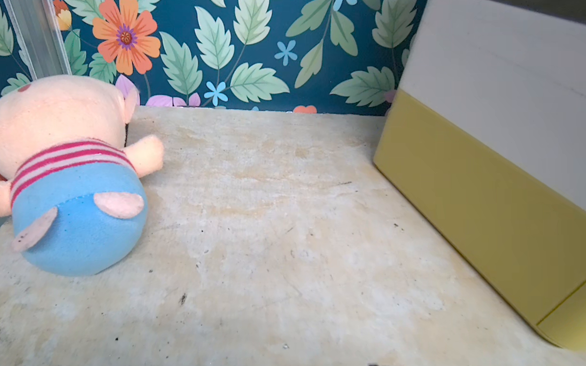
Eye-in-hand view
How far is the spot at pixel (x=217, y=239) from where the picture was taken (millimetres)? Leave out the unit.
248
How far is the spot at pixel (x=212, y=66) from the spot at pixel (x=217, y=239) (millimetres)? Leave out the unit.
261
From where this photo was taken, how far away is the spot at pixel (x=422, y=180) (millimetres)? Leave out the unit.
297
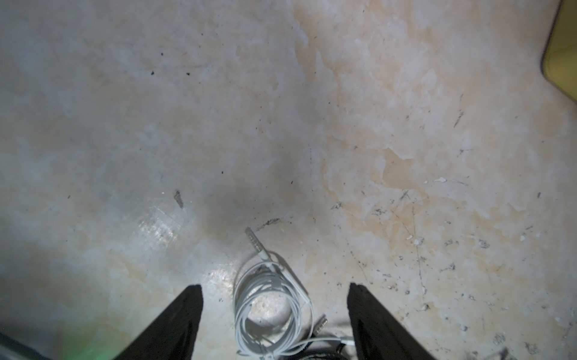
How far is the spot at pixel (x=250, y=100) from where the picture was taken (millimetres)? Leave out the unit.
143
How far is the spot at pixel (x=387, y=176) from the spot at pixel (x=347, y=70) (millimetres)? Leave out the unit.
87
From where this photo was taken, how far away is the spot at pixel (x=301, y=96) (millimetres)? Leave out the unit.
150
